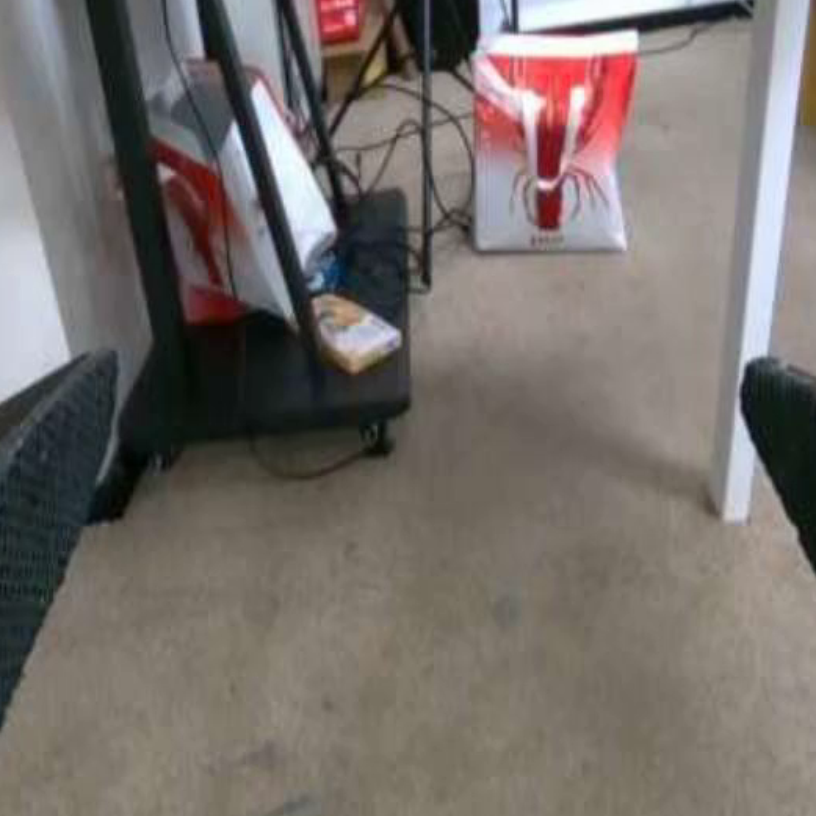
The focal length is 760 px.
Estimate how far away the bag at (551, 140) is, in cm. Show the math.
Physical size ≈ 25.8 cm
Edge pixels: (475, 140), (619, 140)
Size in the image = 619 − 475 = 144 px
Distance = focal length × physical size ÷ size in the image = 760 × 25.8 ÷ 144 = 136.2 cm
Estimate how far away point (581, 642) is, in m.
0.78
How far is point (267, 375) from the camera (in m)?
1.11
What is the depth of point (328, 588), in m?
0.89
